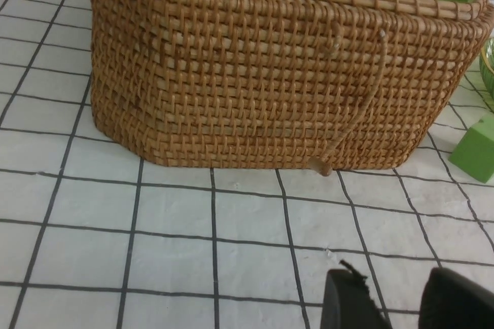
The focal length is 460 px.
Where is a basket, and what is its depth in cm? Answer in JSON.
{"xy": [282, 89], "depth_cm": 28.6}
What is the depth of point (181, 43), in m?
0.256
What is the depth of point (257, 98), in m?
0.288
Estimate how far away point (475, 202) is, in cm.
35.4
